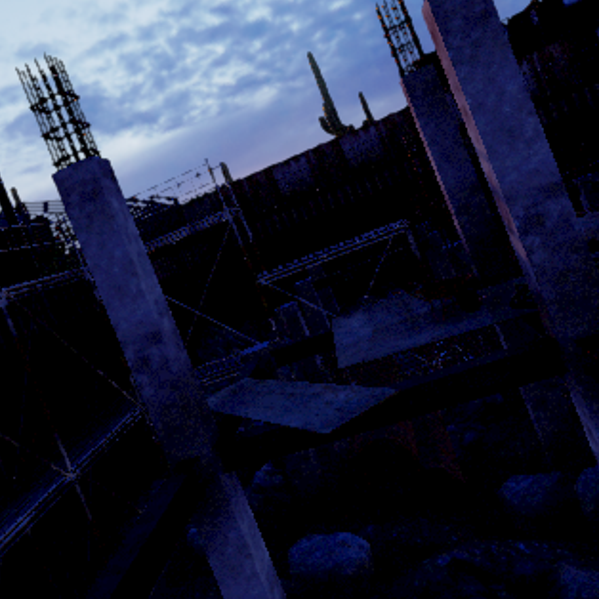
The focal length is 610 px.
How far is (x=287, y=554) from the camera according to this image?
41.2 ft

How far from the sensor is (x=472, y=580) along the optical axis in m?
10.3

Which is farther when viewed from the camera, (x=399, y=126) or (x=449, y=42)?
(x=399, y=126)

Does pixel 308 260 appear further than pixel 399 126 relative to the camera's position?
No

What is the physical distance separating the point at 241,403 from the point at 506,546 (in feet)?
17.4

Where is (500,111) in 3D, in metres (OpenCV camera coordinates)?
(2.15, -2.09, 6.95)

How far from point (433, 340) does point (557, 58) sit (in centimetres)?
2822

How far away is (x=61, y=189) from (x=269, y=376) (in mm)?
6664

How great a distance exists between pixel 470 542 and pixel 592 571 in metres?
1.96

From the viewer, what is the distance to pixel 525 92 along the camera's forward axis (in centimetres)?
689

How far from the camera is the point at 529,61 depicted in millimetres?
31927

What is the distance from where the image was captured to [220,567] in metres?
8.29

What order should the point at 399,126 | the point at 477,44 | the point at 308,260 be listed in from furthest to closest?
the point at 399,126, the point at 308,260, the point at 477,44

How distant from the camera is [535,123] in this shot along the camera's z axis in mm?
6941

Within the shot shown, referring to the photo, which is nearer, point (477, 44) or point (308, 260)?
point (477, 44)

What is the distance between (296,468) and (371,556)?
111 inches

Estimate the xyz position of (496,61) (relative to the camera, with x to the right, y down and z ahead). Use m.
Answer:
(2.10, -2.61, 6.86)

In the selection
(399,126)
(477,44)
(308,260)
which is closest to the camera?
(477,44)

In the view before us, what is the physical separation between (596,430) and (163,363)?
5123 millimetres

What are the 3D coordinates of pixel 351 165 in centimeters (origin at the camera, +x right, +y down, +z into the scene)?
(266, -745, 3363)

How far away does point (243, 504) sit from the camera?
854 centimetres

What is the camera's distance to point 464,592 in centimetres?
995

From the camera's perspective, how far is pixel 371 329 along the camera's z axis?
452 inches
